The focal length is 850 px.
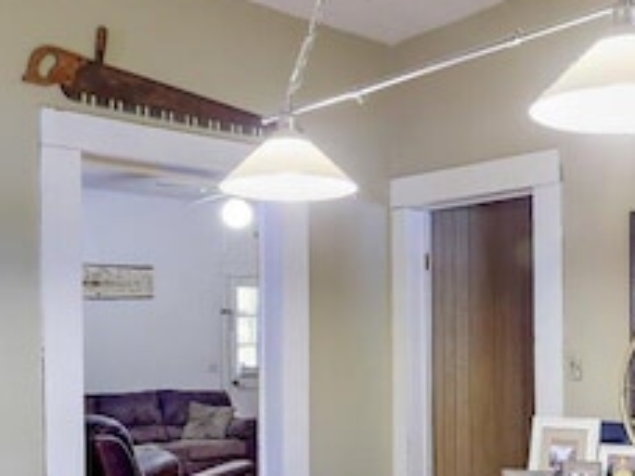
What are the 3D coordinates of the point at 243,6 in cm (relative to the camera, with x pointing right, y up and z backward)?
(-26, 91, -370)

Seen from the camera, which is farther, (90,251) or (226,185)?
(90,251)

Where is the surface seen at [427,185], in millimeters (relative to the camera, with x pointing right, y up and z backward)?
(504, 226, -3814)

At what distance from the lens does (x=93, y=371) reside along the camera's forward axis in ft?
24.0

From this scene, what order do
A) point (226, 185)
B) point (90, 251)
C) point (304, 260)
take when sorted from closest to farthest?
point (226, 185), point (304, 260), point (90, 251)

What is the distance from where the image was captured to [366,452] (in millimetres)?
3862

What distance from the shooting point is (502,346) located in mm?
4532

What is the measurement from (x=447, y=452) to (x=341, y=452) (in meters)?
0.62

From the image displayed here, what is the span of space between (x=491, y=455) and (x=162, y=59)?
252cm

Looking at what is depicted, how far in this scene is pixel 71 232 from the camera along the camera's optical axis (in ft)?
10.6

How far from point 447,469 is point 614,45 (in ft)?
10.0

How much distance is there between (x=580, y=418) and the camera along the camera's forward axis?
293 cm

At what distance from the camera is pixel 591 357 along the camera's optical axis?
3026mm

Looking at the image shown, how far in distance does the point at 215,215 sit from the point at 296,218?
4.42m

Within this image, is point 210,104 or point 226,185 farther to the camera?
point 210,104

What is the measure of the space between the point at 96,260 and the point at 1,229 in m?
4.49

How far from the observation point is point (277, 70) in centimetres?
377

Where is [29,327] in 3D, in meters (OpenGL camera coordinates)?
(-0.95, -0.32, -3.09)

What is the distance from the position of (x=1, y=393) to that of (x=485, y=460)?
7.99 feet

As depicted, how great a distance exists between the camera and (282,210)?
12.2 ft

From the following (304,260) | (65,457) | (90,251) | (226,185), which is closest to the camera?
(226,185)

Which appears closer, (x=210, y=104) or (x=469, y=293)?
(x=210, y=104)

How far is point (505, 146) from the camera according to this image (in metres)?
3.47
